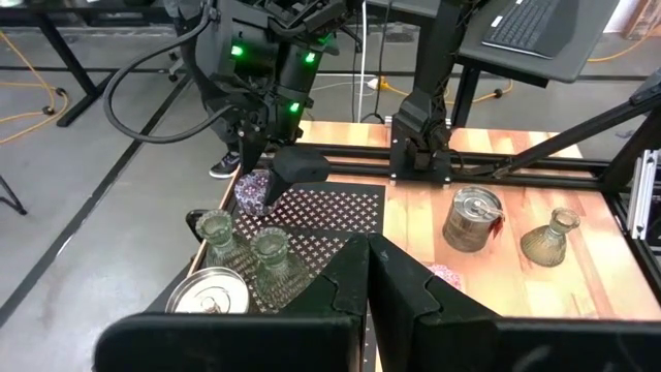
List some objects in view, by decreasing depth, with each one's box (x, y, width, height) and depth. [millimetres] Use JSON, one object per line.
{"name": "black keyboard", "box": [482, 0, 97, 59], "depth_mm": 941}
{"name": "silver metal canister", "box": [443, 187, 60, 65], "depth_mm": 526}
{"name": "black patterned mat", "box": [147, 182, 238, 189], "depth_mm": 471}
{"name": "silver metal canister", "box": [165, 267, 85, 47], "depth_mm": 316}

